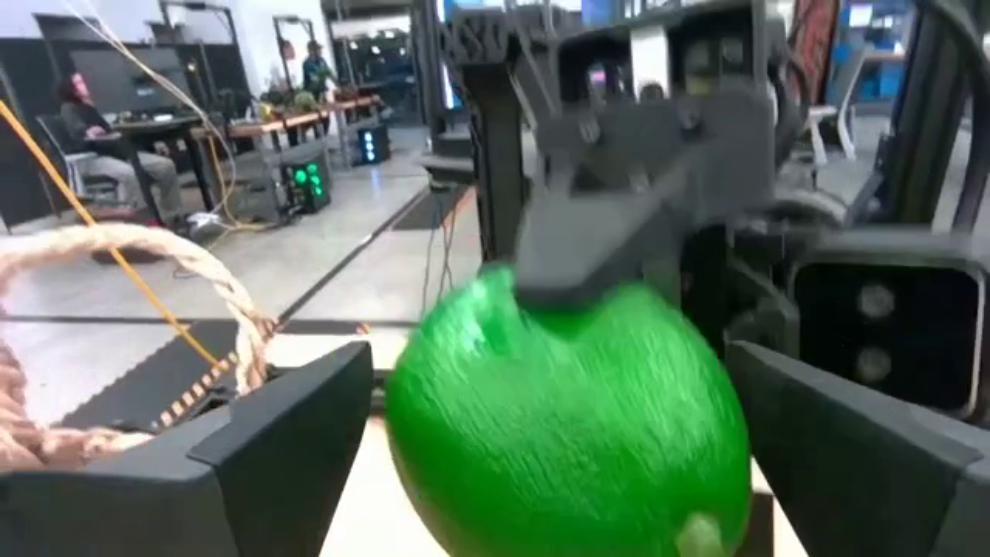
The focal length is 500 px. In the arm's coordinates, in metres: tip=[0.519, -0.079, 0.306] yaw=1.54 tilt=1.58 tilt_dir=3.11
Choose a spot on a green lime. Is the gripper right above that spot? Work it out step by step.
Green lime: pixel (565, 418)
Spot straight below the gripper: (545, 370)
Offset right in the picture ≈ 0.002 m
Offset up in the picture ≈ -0.028 m
Picture right, in the arm's axes = (cos(yaw), sin(yaw)) = (cos(1.54), sin(1.54)) = (0.031, 1.000)
Picture up, in the arm's axes = (-sin(yaw), cos(yaw)) = (-1.000, 0.031)
Move = offset right × picture right + offset up × picture up = 0.002 × (0.031, 1.000) + (-0.028) × (-1.000, 0.031) = (0.028, 0.001) m
New position = tip + move = (0.519, -0.079) + (0.028, 0.001) = (0.547, -0.078) m
Length of the move = √(0.028² + 0.001²) = 0.028 m
Lined up (within 0.02 m)? 0.028 ≥ 0.02, so no
